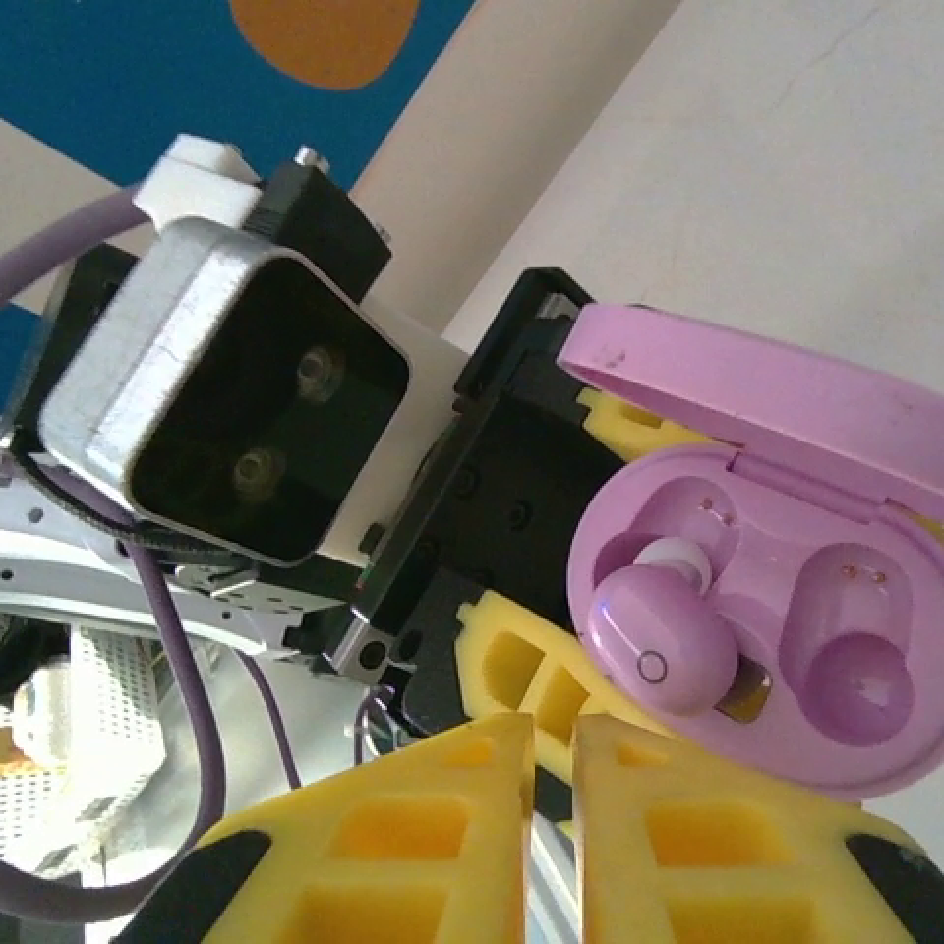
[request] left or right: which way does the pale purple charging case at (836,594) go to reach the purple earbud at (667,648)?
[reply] Left
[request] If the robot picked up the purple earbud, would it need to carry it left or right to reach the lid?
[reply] Right
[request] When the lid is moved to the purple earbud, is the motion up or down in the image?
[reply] Down
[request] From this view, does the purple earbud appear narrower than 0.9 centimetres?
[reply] No
